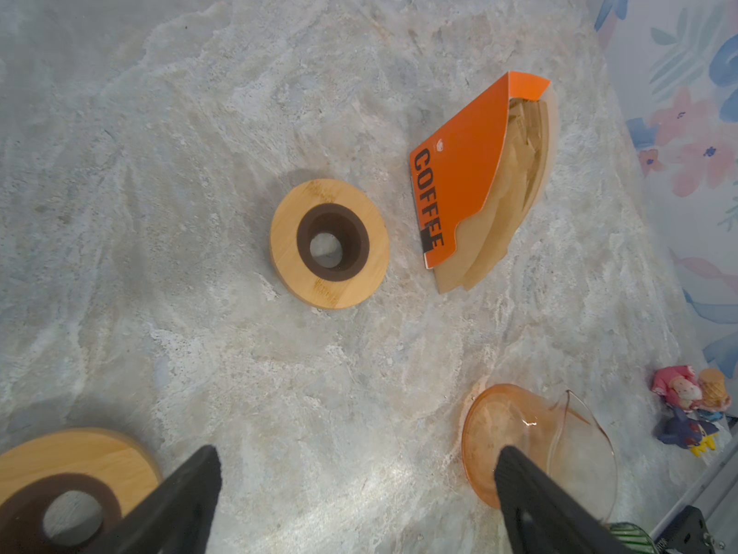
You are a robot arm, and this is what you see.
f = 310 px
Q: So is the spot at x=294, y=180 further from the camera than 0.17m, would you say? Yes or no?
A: Yes.
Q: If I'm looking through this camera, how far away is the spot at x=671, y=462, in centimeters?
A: 41.1
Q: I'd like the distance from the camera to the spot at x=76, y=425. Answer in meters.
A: 0.189
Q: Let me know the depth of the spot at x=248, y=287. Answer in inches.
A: 9.6
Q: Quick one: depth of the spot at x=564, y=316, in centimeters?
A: 37.7
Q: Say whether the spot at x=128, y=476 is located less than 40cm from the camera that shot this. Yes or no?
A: Yes.
